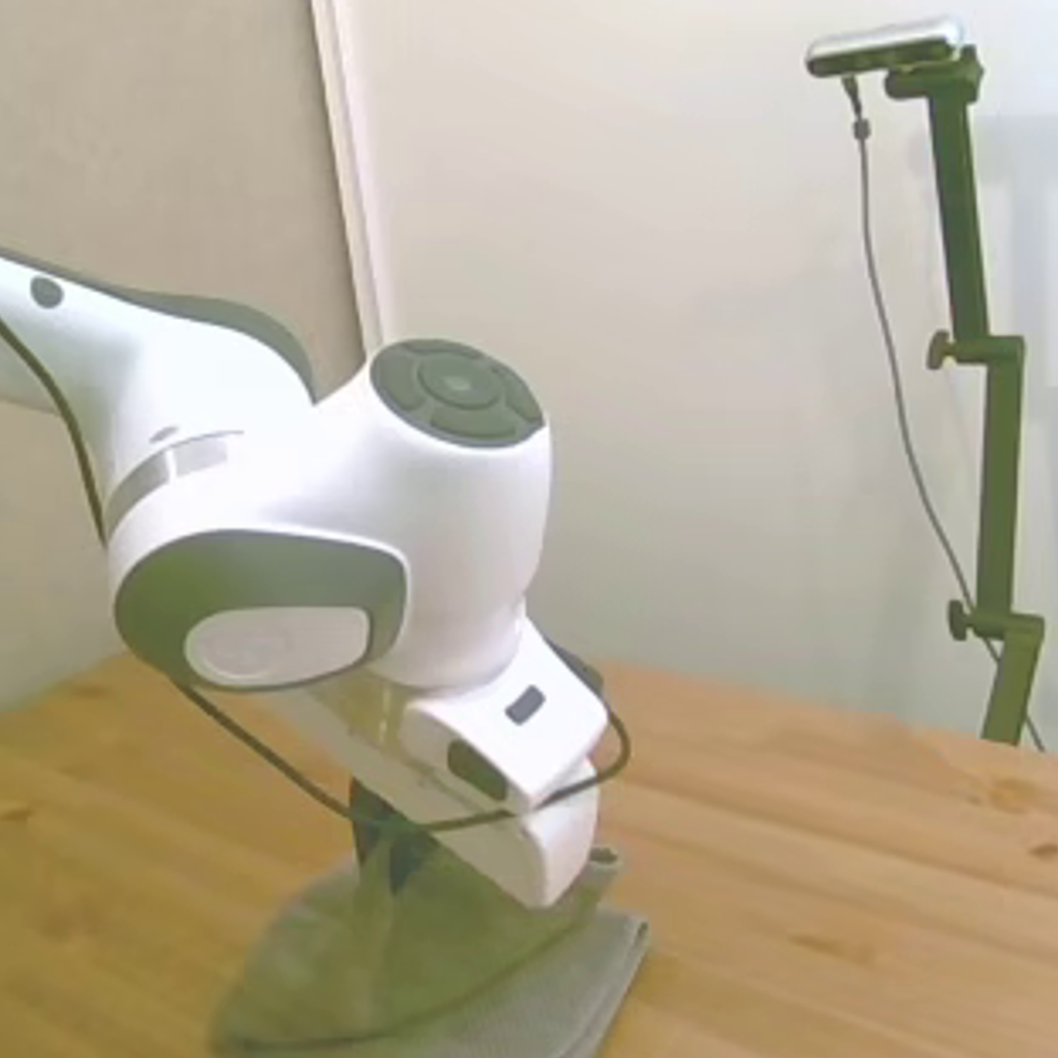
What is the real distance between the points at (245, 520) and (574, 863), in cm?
23.7
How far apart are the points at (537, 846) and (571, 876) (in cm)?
3.5
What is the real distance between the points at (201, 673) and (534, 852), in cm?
18.5
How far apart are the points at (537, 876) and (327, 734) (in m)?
0.130
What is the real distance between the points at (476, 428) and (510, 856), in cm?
23.2
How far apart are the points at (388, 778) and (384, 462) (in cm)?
22.5
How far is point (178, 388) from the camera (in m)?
0.537
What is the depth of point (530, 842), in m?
0.590
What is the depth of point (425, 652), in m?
0.548
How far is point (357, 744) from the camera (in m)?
0.652
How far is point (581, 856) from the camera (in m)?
0.603
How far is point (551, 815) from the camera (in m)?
0.574
